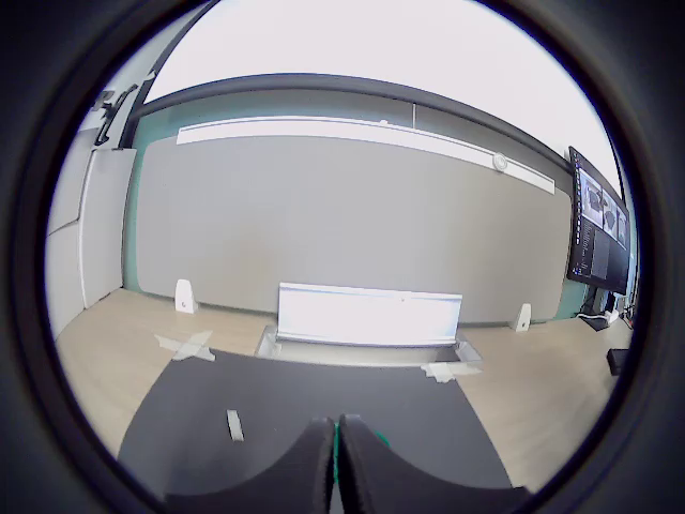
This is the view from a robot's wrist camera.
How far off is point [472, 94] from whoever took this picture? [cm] 43.6cm.
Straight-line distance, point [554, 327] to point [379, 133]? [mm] 619mm.
